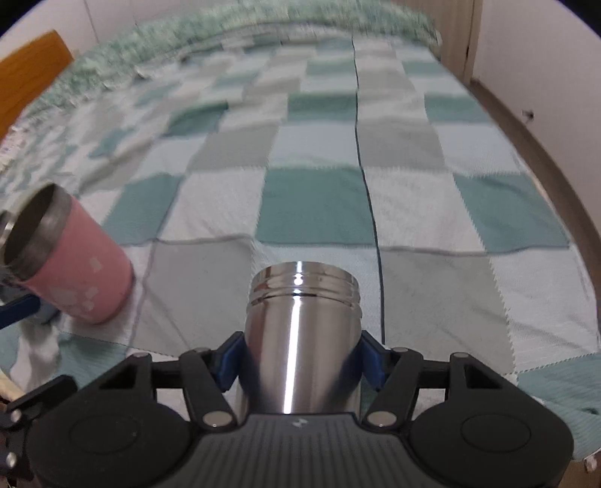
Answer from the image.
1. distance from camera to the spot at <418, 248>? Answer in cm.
20.9 cm
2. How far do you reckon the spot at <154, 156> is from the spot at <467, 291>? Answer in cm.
40.0 cm
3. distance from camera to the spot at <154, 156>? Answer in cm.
32.6 cm
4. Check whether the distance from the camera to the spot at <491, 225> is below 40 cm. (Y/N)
Y
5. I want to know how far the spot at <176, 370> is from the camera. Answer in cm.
8.6 cm
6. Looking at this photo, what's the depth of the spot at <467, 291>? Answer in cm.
18.3 cm
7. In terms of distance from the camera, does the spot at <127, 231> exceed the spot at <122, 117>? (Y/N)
N
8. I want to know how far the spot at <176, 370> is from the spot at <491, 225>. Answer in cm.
25.8 cm
